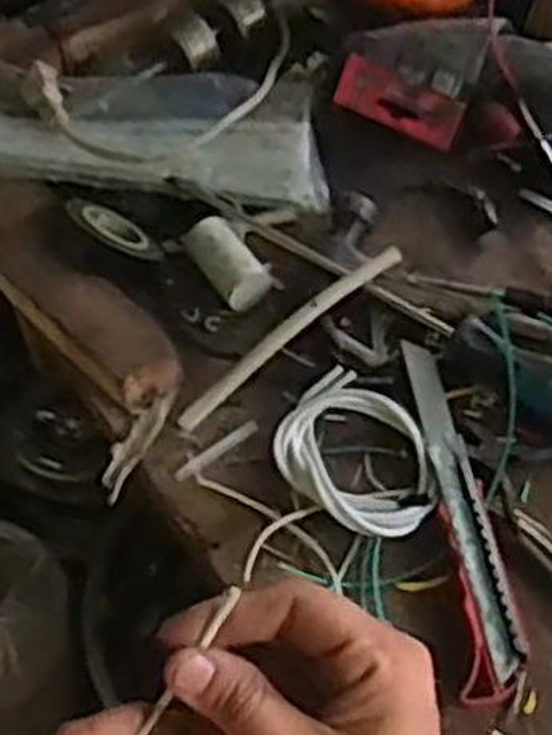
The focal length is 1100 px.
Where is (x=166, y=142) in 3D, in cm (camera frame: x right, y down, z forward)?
(-6.5, -13.4, 68.1)

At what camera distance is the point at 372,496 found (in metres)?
0.582

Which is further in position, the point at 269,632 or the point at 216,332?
the point at 216,332

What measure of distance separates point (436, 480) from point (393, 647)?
25.1cm

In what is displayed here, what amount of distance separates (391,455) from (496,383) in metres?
0.075

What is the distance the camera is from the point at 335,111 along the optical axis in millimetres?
717

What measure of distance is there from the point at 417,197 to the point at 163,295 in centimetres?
17.3

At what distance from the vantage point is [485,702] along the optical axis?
0.513 m

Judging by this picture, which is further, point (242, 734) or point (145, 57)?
point (145, 57)

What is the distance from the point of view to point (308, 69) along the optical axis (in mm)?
733

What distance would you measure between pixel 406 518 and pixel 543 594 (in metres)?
0.081

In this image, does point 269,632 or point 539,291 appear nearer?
point 269,632

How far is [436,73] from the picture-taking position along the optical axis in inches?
27.95

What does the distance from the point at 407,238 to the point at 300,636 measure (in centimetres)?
38.5

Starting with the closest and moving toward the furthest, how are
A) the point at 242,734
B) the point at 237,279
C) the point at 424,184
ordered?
the point at 242,734 → the point at 237,279 → the point at 424,184

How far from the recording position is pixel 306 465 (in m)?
0.590

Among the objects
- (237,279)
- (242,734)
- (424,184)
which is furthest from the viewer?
(424,184)

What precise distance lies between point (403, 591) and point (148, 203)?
300 mm

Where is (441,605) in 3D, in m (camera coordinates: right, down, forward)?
(0.086, 0.124, 0.557)

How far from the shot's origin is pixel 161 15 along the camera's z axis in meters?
0.758

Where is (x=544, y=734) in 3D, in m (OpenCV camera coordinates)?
(0.131, 0.179, 0.514)

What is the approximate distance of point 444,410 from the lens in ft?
2.003

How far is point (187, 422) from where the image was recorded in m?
0.615
